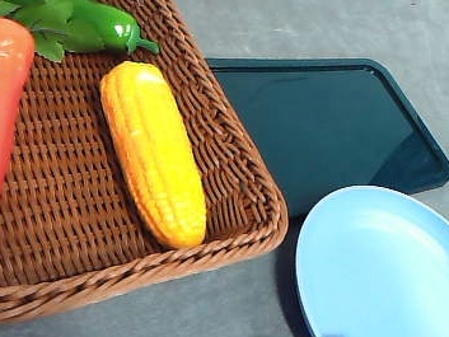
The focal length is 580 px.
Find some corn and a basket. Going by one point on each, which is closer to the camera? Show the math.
Corn: pixel (151, 153), depth ≈ 34.7 cm
Basket: pixel (228, 136), depth ≈ 38.3 cm
Compare the depths: 34.7 < 38.3
Answer: corn
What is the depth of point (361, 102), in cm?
58.0
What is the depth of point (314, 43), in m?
0.605
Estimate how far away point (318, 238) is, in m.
0.441
